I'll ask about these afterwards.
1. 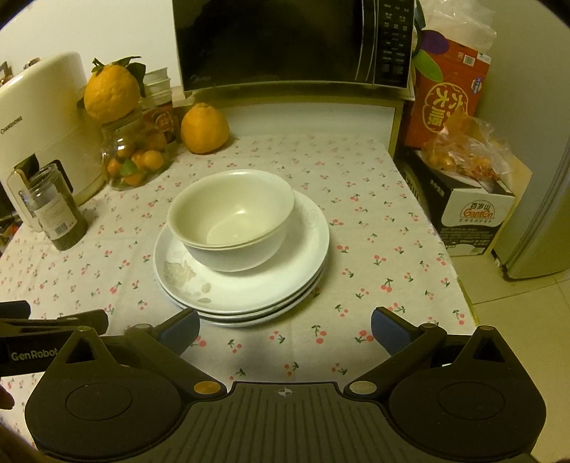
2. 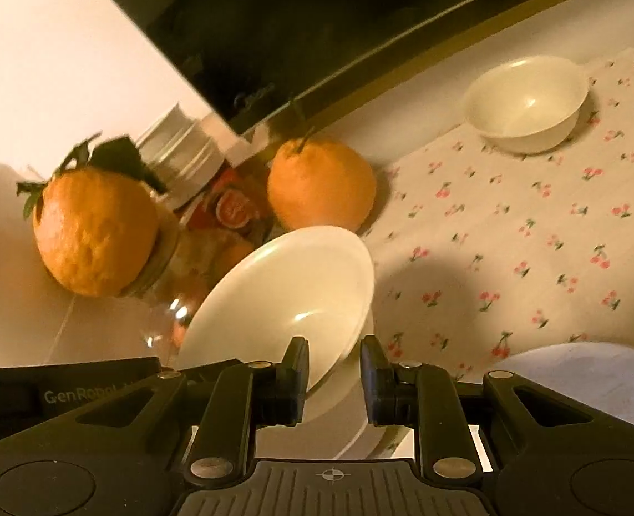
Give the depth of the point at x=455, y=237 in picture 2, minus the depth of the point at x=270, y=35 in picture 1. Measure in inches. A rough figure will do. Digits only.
-2
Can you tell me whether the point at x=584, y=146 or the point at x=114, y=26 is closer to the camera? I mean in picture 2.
point at x=584, y=146
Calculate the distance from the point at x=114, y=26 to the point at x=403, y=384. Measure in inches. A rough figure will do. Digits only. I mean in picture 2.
21
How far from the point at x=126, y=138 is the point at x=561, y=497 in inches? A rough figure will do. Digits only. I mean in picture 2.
13
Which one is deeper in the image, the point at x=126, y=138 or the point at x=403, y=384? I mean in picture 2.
point at x=126, y=138
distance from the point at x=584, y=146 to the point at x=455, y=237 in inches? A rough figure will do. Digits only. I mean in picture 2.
5
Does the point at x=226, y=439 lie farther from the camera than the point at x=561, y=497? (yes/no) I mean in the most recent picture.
Yes.
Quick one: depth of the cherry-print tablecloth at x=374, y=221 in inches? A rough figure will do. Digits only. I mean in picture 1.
13
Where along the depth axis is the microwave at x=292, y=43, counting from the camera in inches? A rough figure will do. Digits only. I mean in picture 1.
14
